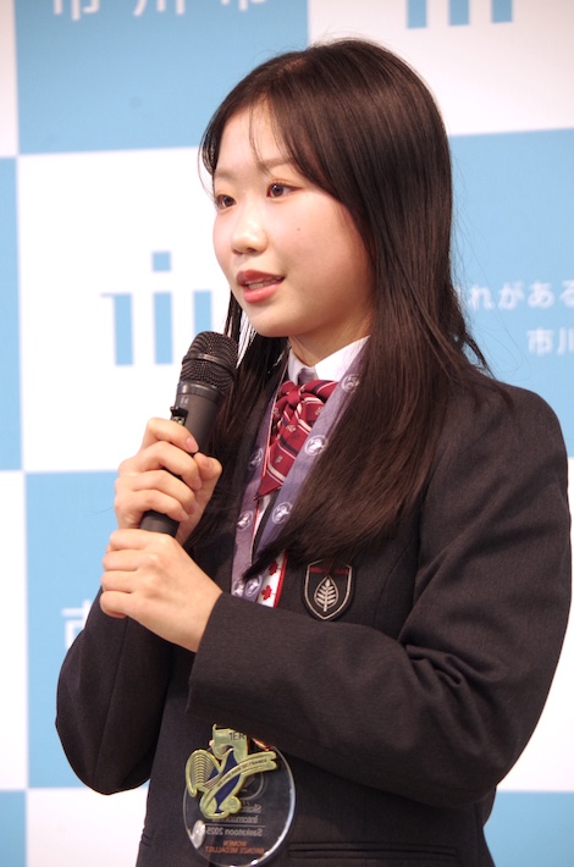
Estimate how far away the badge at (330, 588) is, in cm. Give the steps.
Edges: (321, 563), (321, 620)
Real size parallel to the image plane ≈ 4.4 cm
Apparent size = 620 − 563 = 57 px
Focal length ≈ 4820 px
Depth = focal length × real size ÷ apparent size = 4820 × 4.4 ÷ 57 = 372.1 cm
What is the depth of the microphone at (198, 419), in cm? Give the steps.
Edges: (218, 333), (167, 535)
Real size parallel to the image plane ≈ 16.1 cm
Apparent size = √((218 − 167)² + (535 − 333)²) = 208 px
Depth = focal length × real size ÷ apparent size = 4820 × 16.1 ÷ 208 = 373.1 cm
